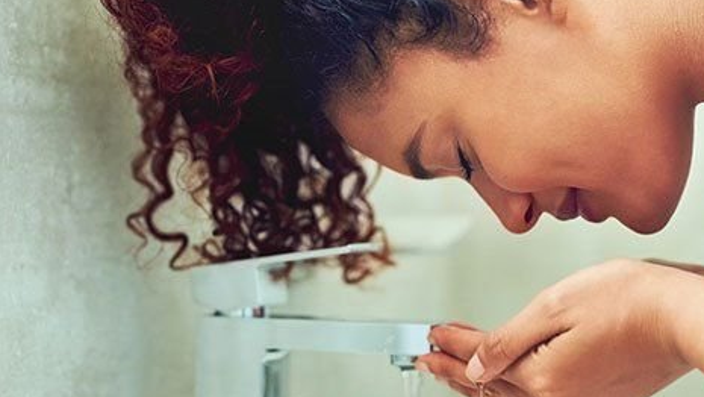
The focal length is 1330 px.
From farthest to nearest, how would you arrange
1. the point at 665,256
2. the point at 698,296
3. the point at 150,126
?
the point at 665,256 > the point at 150,126 > the point at 698,296

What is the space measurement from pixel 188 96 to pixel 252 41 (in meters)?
0.09

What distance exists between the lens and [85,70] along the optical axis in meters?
1.16

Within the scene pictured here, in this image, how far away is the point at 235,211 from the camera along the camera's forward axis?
125 cm

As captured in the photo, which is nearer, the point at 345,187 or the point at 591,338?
the point at 591,338

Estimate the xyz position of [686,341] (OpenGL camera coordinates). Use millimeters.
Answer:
(205, -88, -808)

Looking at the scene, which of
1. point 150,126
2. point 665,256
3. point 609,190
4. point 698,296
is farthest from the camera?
point 665,256

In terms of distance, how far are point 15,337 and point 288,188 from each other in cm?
31

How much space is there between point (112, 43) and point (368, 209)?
33cm

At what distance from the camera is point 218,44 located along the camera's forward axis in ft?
3.33

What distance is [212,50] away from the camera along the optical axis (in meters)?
1.02

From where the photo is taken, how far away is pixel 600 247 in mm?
1442

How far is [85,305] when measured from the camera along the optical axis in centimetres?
116

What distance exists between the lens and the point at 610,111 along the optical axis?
93 centimetres

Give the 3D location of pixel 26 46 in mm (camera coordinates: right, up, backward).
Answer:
(-262, 123, -1078)

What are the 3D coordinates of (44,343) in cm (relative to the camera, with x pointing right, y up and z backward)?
(-25, -12, -111)

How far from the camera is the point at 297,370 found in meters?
1.47

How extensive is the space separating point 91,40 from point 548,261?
0.57 metres

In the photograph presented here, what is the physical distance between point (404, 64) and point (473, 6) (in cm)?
7

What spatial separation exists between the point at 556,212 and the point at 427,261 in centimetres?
46

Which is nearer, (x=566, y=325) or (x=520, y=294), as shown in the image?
(x=566, y=325)

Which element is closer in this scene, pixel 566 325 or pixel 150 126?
pixel 566 325

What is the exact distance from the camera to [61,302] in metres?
1.13
